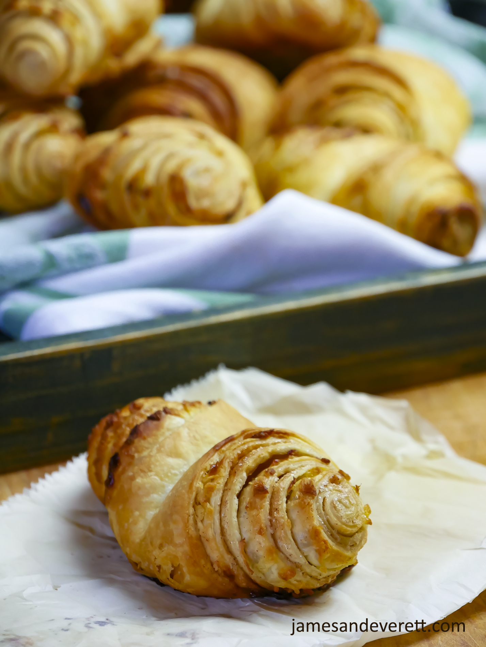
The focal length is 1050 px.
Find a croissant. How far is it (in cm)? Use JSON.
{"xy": [224, 501], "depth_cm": 36.2}
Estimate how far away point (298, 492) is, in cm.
35.4
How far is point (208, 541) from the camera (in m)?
0.363
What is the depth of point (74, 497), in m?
0.433
